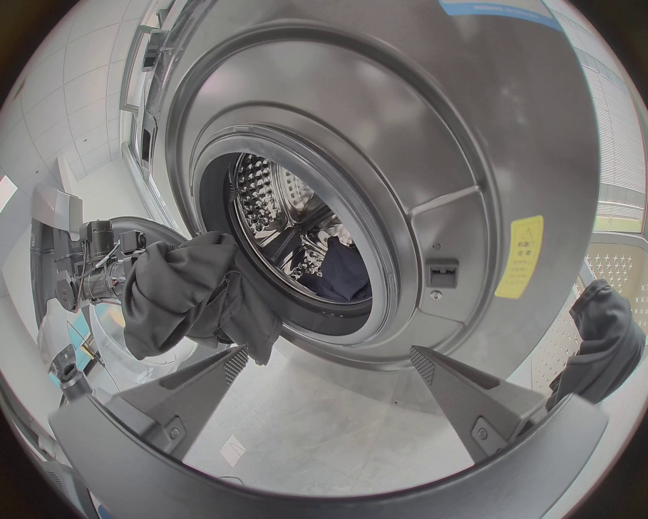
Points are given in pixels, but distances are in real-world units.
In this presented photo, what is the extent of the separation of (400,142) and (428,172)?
2.1 cm

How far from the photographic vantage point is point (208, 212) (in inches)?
9.50

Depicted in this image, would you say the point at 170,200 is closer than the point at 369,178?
No

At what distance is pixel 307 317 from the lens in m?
0.328

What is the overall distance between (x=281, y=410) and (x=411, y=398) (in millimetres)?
369

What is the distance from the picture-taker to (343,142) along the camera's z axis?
0.295 ft

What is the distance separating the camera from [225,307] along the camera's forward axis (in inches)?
8.88

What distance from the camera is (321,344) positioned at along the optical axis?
1.041 ft

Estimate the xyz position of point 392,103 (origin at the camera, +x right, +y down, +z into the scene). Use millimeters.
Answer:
(32, -74, 63)

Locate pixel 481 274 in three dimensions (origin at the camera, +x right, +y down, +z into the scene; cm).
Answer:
(9.8, 1.0, 8.6)

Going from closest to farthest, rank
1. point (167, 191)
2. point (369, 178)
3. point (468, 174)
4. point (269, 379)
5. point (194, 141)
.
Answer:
point (468, 174) < point (369, 178) < point (194, 141) < point (167, 191) < point (269, 379)

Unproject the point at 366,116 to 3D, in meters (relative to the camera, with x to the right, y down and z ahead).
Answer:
(0.022, -0.073, 0.074)

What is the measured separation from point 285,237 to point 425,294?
1.496 feet

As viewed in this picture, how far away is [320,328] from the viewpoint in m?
0.292

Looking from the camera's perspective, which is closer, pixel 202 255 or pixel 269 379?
pixel 202 255

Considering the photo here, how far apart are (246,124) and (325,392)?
57.9 centimetres

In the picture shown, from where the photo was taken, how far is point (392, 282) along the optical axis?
0.125m

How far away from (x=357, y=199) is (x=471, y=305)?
0.368 feet

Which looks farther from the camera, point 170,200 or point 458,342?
point 170,200

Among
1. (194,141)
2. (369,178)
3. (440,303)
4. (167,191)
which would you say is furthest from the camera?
(167,191)

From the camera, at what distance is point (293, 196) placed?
1.725 ft

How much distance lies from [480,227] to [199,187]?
0.281 m

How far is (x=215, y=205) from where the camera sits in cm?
24.7
